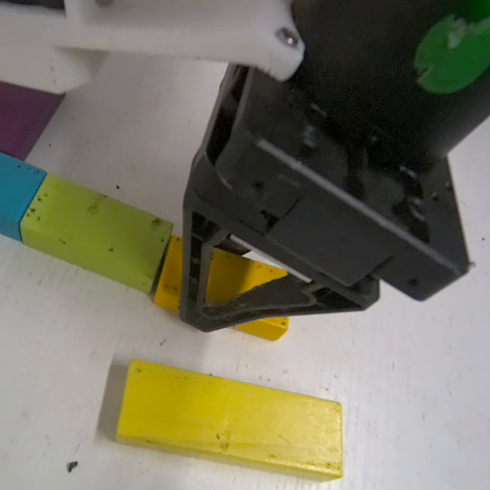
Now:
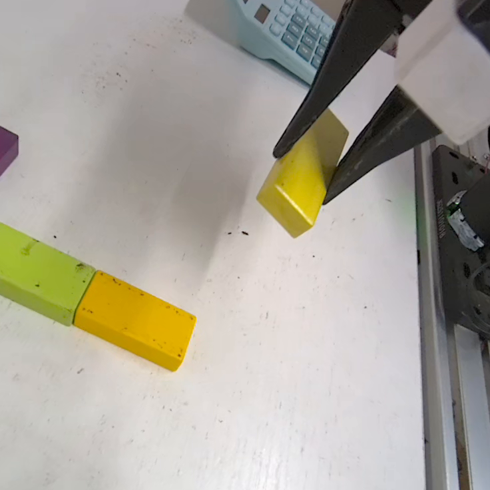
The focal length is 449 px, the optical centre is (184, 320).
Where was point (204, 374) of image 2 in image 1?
[303, 335]
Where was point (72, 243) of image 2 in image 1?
[138, 193]
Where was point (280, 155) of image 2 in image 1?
moved
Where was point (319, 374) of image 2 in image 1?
[435, 325]
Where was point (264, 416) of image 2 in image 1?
[376, 379]
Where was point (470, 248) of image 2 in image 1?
out of view
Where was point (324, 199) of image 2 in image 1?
moved
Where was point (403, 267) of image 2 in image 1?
out of view
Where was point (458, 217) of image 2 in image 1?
out of view
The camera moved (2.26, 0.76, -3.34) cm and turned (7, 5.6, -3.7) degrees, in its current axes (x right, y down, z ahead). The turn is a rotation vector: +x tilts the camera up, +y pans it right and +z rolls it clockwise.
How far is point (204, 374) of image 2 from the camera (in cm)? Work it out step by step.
In image 1: (303, 335)
Lens distortion: small
Corrected for the turn = (303, 335) rotated by (-7, -5.6, 3.7) degrees = (255, 396)
Shift in x = 255 - 204 = 51 px
Pixels from centre = 255 - 184 = 71 px
Depth = (focal length * move right - pixels from centre * move ahead) / shift = (449 * 2.26 - 71 * (-3.34)) / 51 = (1014.74 - (-237.14)) / 51 = 1251.88 / 51 = 24.5 cm
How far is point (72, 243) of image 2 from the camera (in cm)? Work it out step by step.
In image 1: (138, 193)
Lens distortion: small, but non-square pixels can throw off triangulation
Estimated depth ~ 26.0 cm
